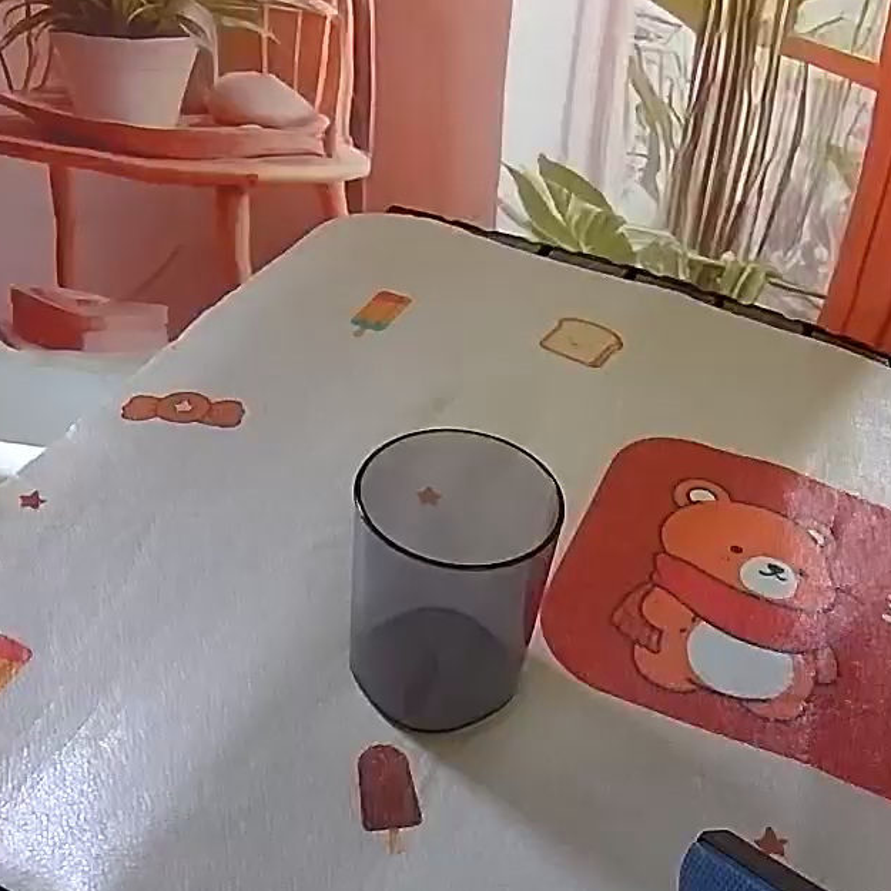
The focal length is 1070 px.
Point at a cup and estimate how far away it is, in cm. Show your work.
Position in the image: (456, 513)
Endpoints: (453, 728), (461, 429)
Span in pixels = sqrt((461 - 453)^2 + (728 - 429)^2) = 299 px
Physical span ≈ 10.9 cm
Depth = focal length * physical span / span in pixels = 1070 * 10.9 / 299 = 39.0 cm
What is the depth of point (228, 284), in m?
0.962
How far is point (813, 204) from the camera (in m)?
0.734
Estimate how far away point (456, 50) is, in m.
0.753
